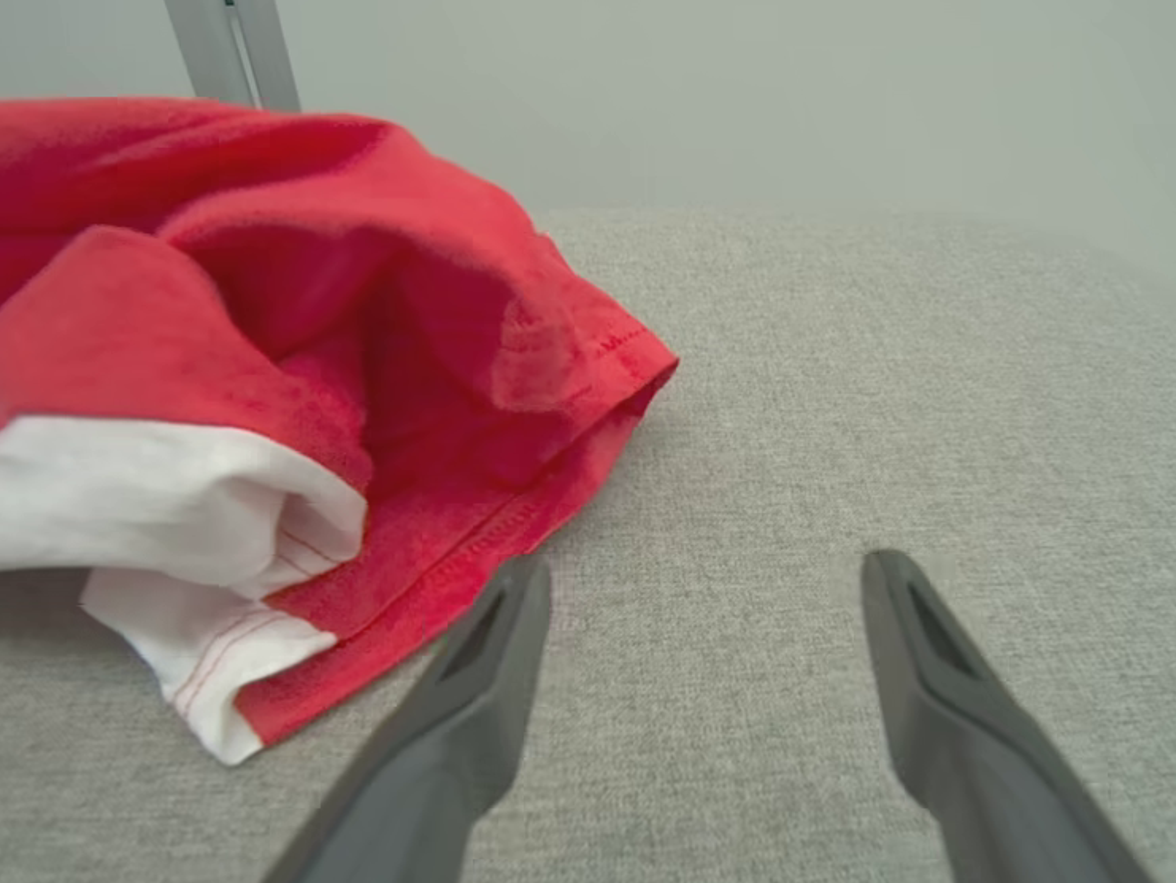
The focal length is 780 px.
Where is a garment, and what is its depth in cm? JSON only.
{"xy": [164, 343], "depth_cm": 13.5}
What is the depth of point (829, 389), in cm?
25.3
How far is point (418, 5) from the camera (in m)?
0.568
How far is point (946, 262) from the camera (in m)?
0.342
